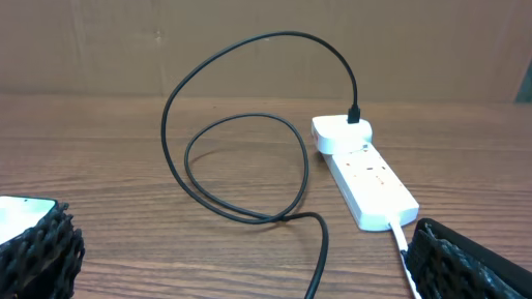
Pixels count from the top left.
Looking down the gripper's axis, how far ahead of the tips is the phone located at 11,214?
19.5 centimeters
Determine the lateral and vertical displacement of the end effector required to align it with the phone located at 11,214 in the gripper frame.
24.7 centimeters left / 16.8 centimeters down
